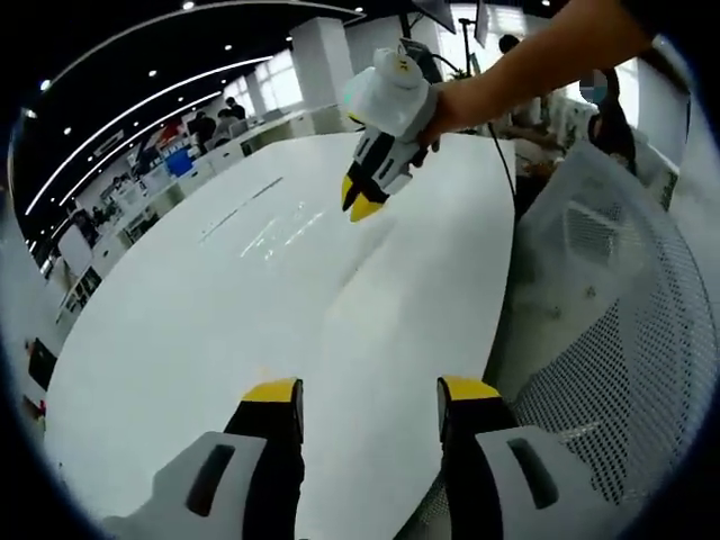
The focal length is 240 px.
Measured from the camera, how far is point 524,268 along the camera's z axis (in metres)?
0.25

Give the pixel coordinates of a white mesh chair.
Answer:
(608, 315)

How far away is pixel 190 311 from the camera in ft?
0.99

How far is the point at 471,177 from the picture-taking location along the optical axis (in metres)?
0.43

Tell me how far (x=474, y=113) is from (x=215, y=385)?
0.40 meters

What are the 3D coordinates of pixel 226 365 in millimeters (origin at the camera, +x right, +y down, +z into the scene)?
(-163, 109, 227)

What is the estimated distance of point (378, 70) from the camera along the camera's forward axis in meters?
0.14

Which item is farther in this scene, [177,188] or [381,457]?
[177,188]

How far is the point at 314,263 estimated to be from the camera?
12.67 inches

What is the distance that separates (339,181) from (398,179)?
0.31 m

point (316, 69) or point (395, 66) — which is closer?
point (395, 66)

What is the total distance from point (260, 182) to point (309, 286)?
524 mm

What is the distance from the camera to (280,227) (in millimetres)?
412

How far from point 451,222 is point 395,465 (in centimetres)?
31.5

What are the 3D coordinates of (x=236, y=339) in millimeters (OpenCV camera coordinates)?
(-158, 82, 251)

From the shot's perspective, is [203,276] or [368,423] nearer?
[368,423]

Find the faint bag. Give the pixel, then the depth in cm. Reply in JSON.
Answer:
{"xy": [298, 232], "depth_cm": 38.6}

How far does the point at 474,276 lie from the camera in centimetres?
25.7

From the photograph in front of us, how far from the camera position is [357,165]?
28.0cm
